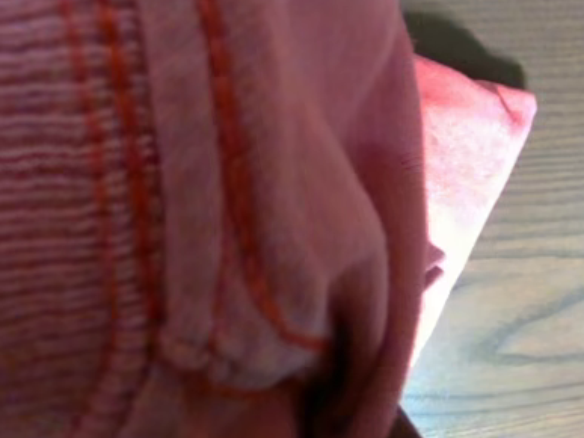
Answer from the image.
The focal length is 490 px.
* **depth reading for the surface at (527, 396) (centimeters):** 28
* **depth reading for the surface at (528, 399) (centimeters):** 28
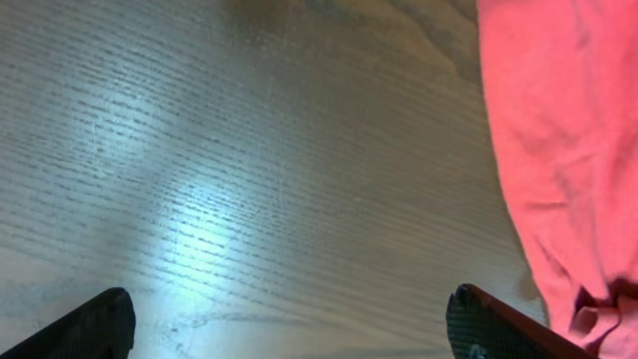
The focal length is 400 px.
* **depth reading for the surface at (559, 108) (centimeters):** 22
* **depth reading for the surface at (305, 353) (centimeters):** 29
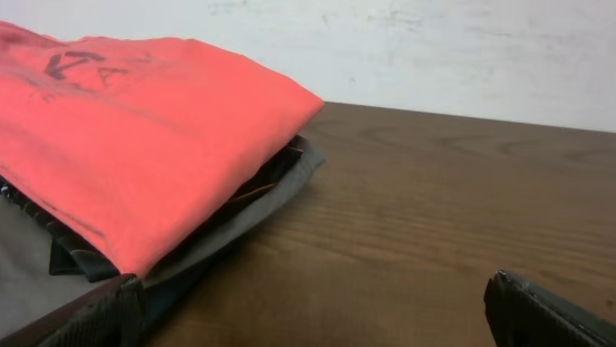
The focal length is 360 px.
* **depth reading for the surface at (151, 54) (centimeters):** 27
* **depth reading for the surface at (468, 155) (centimeters):** 50
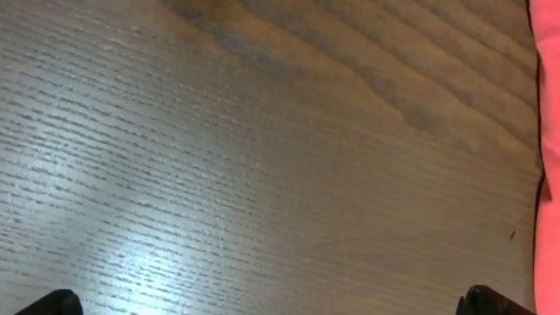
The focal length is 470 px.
* **depth reading for the surface at (43, 85) (centimeters):** 18
* **depth reading for the surface at (370, 227) (centimeters):** 24
